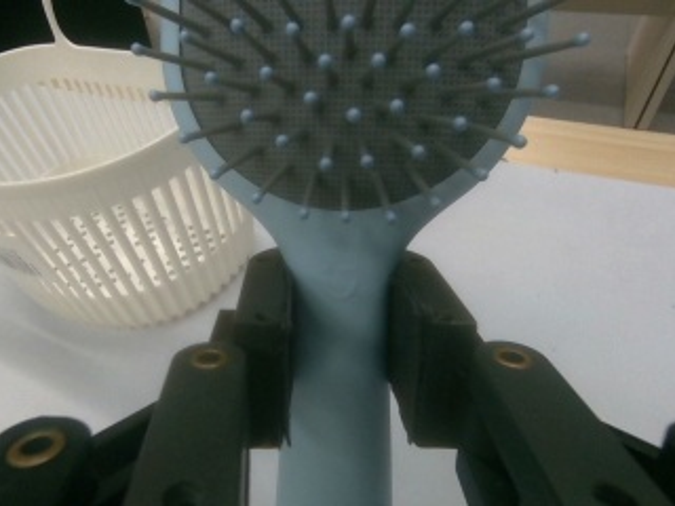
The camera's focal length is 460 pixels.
Q1. Quick one: depth of the basket at (60, 211)? A rough figure will do.
A1. Close to 162 millimetres.

Q2. Which of the spot at (319, 224) and the spot at (60, 342) is at the front, depth-wise?
A2. The spot at (319, 224) is in front.

Q3. the depth at the spot at (477, 167)? A rough figure will do.
A3. It's 78 millimetres away.

Q4. How far from the camera would you say the spot at (68, 95) is? A rough figure will do.
A4. Depth: 261 millimetres.

